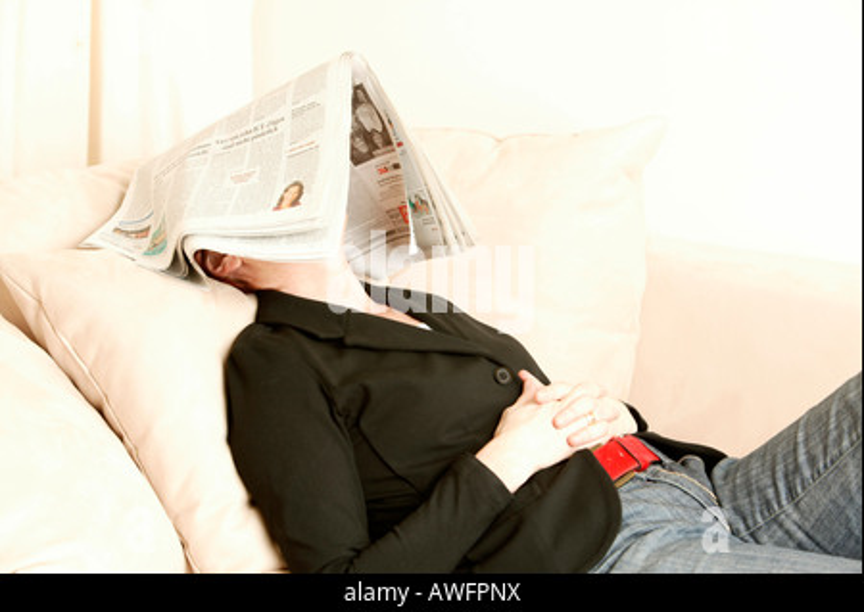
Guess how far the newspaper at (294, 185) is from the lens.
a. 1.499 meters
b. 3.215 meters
a
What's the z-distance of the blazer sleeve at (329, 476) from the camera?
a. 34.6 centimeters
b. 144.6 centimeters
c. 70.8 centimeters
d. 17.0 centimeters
b
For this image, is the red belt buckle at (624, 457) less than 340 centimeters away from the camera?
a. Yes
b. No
a
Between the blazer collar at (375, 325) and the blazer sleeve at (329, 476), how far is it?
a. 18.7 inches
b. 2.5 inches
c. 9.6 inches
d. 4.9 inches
c
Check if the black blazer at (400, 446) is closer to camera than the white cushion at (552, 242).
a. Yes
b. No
a
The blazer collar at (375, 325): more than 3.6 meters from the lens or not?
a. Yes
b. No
b
